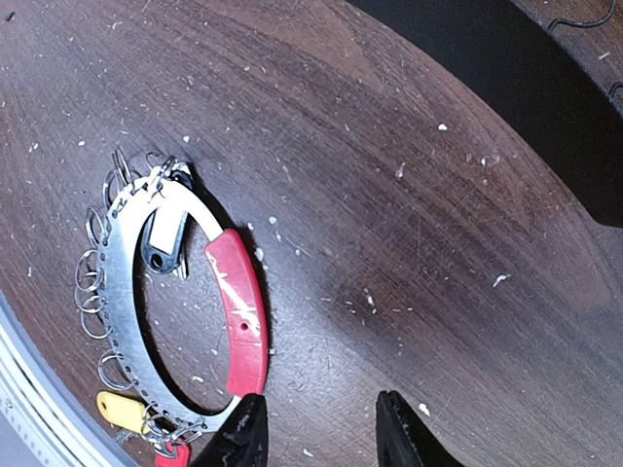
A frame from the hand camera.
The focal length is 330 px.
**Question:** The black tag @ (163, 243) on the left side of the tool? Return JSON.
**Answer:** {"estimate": true}

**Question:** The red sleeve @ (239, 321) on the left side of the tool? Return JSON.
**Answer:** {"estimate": true}

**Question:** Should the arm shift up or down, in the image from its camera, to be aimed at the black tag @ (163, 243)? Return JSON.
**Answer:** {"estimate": "up"}

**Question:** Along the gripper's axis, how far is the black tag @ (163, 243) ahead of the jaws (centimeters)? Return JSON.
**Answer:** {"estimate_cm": 6.2}

